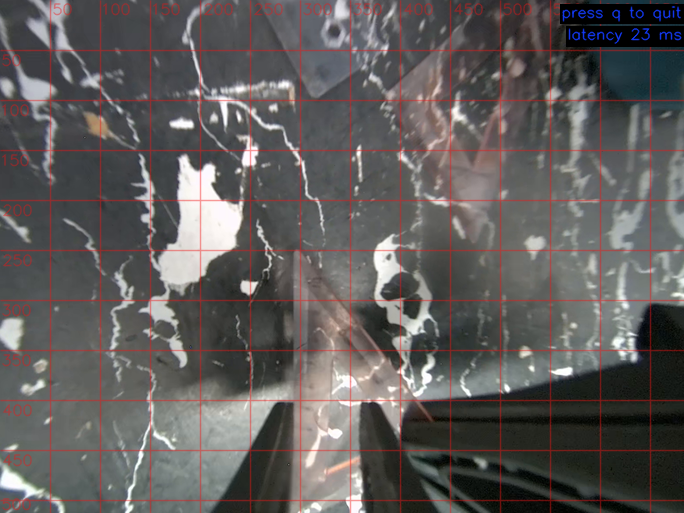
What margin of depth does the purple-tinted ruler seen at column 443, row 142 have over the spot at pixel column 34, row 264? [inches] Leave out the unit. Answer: 1.3
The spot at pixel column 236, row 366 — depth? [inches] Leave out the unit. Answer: 4.4
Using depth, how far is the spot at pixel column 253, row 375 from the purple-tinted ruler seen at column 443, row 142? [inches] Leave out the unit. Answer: 4.5
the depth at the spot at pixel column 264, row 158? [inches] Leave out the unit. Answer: 4.0
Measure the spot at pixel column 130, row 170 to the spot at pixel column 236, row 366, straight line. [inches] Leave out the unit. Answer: 2.9
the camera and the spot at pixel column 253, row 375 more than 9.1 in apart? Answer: nope
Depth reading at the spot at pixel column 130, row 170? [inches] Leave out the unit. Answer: 3.6
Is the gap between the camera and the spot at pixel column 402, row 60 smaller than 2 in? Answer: nope
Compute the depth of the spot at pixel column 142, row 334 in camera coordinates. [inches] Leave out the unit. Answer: 3.9
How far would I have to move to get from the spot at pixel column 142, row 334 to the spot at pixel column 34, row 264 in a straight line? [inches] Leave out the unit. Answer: 1.5
